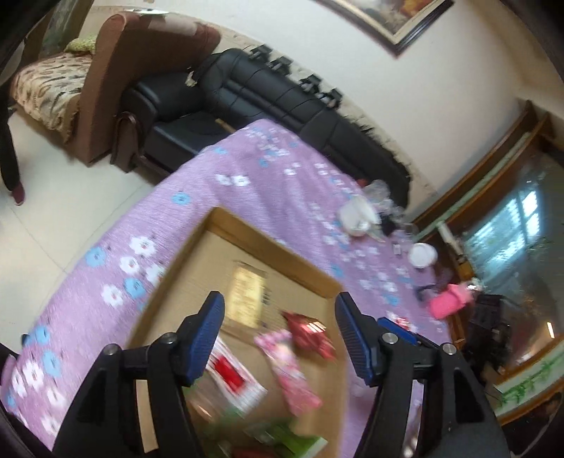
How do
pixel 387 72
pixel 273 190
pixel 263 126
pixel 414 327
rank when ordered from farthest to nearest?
pixel 387 72 → pixel 263 126 → pixel 414 327 → pixel 273 190

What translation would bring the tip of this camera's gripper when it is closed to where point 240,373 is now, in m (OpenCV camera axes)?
(-0.033, 0.082, 0.030)

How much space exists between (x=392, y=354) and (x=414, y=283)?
625mm

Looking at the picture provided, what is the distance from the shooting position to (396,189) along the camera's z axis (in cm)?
147.8

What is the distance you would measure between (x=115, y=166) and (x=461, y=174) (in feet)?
9.048

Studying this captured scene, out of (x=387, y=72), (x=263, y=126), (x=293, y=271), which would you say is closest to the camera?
(x=293, y=271)

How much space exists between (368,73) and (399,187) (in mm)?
912

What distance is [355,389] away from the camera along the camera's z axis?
23.1 centimetres

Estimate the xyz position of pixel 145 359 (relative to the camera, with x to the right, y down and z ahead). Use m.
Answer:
(-0.048, 0.043, 0.058)

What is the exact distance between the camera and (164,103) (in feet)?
2.657

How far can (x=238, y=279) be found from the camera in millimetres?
219

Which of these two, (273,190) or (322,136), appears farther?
(322,136)

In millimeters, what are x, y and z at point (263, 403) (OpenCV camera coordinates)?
(-15, 153, 160)

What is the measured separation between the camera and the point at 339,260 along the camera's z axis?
37.4cm

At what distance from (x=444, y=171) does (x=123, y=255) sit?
2199 mm

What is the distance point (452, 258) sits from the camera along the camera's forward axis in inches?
43.02

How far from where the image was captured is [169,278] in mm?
167

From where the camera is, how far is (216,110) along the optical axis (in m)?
1.164

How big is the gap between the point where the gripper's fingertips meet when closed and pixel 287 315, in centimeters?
11.6

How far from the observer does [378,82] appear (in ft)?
3.816

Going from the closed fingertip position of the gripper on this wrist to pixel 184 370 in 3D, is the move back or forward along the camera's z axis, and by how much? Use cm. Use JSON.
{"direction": "back", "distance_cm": 7.4}

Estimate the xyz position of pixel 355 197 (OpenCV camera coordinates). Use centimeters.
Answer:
(17.1, -9.5, 46.6)

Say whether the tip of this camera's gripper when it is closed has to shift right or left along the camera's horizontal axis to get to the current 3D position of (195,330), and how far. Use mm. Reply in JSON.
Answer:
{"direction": "left", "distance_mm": 35}

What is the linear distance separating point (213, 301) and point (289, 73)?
5.421 feet

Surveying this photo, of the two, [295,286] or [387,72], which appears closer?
[295,286]

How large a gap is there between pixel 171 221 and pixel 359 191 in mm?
596
